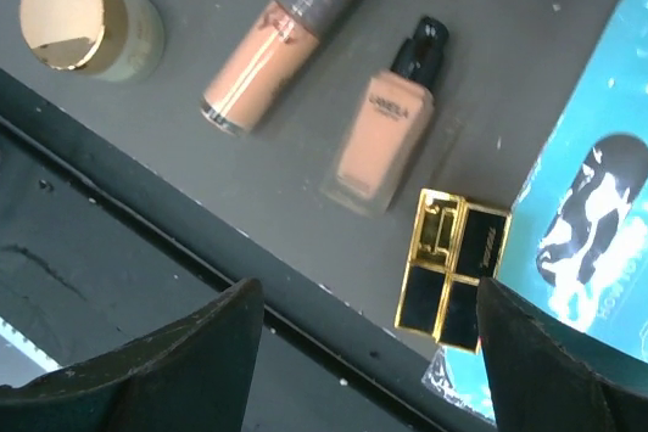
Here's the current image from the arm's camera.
What is the Euclidean distance between the round compact seen at (87, 24) and the gold-rimmed compact seen at (458, 240)? 223 mm
How long is the black cap seen at (418, 61) at its longest point? 30 mm
Judging by the image, how wide do you think the black cap seen at (418, 61) is? 20 mm
Please report the distance between the lens and the black cap seen at (418, 61). 231 mm
Report the depth value at the round compact seen at (87, 24). 246 mm
